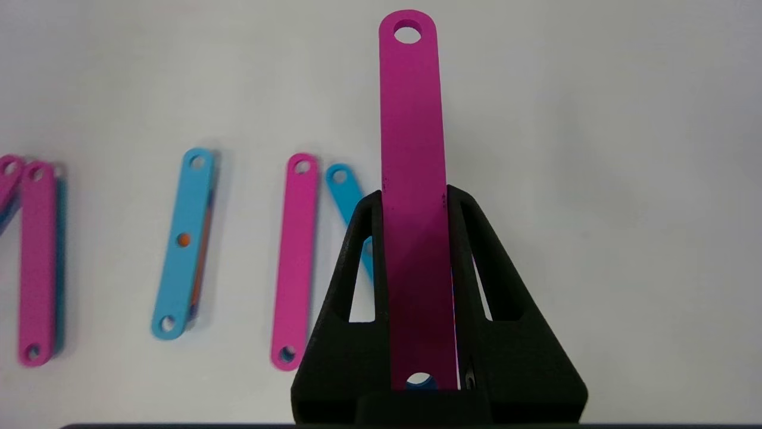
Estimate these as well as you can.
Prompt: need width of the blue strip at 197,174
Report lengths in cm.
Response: approximately 2.1 centimetres

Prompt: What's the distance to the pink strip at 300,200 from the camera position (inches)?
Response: approximately 9.4 inches

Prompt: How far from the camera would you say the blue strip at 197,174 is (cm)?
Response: approximately 24.6 centimetres

